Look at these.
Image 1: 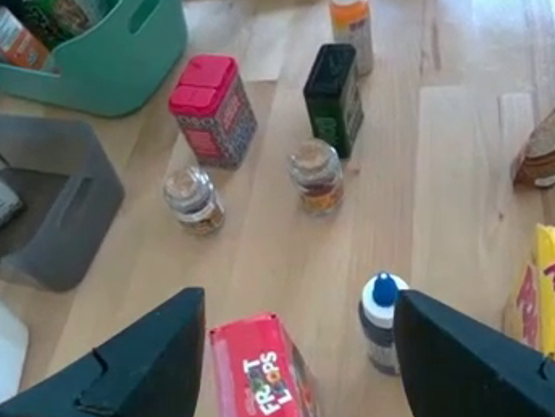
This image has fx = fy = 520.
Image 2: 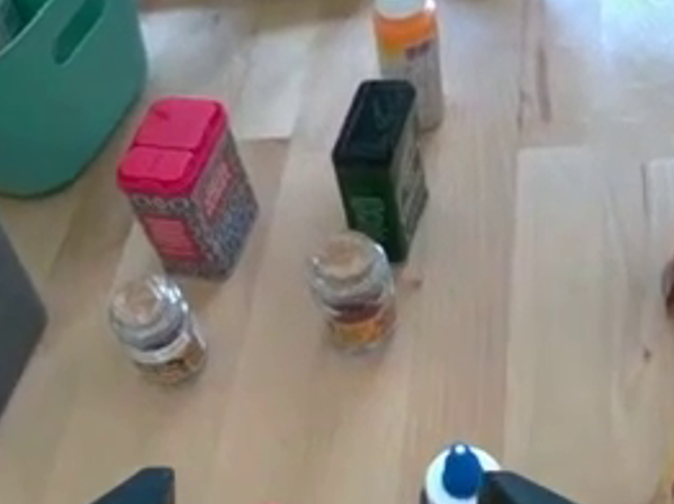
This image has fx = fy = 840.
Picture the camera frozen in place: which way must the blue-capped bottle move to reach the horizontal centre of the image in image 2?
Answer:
left
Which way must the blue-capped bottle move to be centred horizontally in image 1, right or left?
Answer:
left
